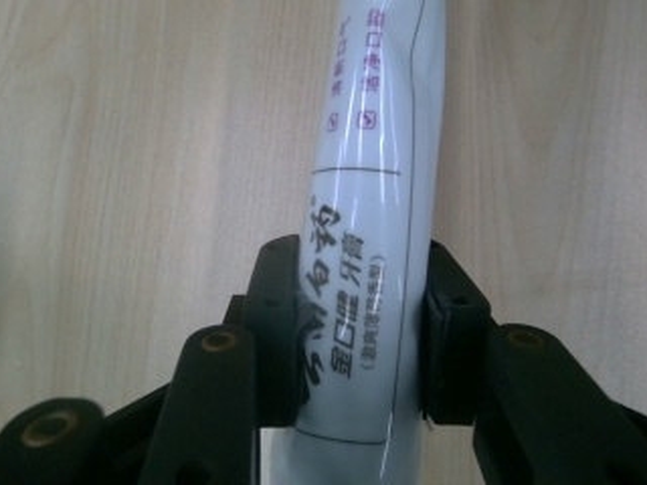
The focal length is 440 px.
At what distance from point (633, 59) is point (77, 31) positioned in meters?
0.192

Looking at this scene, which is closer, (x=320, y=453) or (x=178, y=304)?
(x=320, y=453)

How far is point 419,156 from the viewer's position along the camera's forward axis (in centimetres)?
8.4

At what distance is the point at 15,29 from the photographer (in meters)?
0.160

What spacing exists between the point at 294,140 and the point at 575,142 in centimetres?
8.9

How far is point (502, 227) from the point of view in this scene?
13.9 cm

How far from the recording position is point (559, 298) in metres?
0.135

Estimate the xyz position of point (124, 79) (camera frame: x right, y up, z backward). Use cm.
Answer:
(-7.2, 5.9, -15.5)

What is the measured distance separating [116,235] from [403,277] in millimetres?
108

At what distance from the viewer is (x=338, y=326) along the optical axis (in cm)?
8.0

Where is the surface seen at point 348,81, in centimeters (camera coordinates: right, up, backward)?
(0.5, 3.1, -8.5)

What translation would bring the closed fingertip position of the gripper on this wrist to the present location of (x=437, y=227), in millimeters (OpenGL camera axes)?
(31, 12, -26)

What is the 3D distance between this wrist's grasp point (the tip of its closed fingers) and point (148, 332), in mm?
72

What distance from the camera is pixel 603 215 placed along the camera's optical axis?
13.7 centimetres

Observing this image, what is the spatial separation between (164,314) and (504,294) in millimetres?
108

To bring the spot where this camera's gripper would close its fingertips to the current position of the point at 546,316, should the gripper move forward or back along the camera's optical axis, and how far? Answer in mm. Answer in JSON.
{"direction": "forward", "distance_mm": 21}

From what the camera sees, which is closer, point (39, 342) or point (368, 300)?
point (368, 300)

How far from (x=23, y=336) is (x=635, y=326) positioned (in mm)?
195

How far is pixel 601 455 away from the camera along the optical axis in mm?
51

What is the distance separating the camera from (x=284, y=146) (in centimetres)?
14.7

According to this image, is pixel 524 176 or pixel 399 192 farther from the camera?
pixel 524 176

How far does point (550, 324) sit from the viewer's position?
13.4 cm

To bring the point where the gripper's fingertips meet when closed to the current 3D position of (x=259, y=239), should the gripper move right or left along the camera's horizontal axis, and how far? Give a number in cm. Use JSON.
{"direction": "left", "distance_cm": 2.6}

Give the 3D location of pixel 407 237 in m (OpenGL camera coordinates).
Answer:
(0.015, 0.001, -0.082)

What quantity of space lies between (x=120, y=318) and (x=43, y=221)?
45mm
